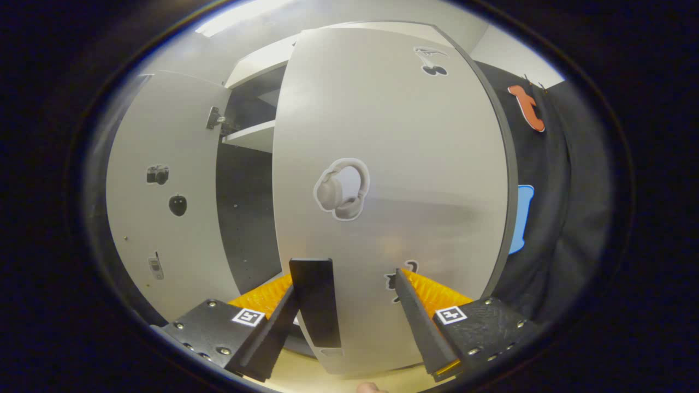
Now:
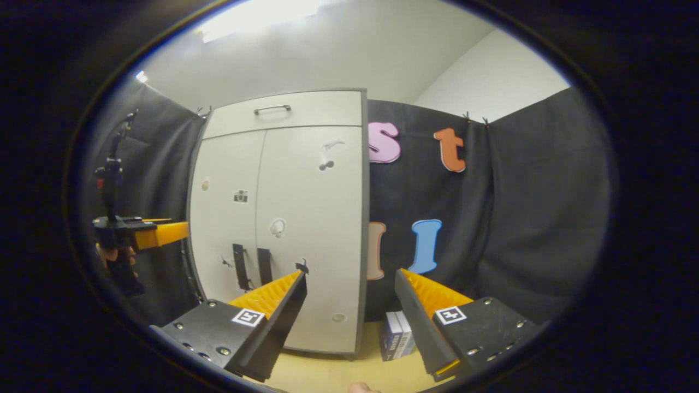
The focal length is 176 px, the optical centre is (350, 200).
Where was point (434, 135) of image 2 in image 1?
[509, 90]
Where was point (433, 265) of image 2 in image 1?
[522, 244]
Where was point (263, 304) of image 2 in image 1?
on the gripper
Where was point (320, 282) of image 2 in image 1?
hidden
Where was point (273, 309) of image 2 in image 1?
on the gripper
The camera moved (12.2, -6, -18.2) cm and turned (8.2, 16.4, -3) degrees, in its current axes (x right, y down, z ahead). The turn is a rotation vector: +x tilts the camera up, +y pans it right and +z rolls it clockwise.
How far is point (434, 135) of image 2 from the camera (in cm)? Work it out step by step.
In image 1: (509, 90)
Lens distortion: too large to triangulate
Depth by eye ≈ 78.2 cm
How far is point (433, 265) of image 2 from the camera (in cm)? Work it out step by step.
In image 1: (522, 244)
Lens distortion: too large to triangulate
Depth by eye ≈ 75.3 cm
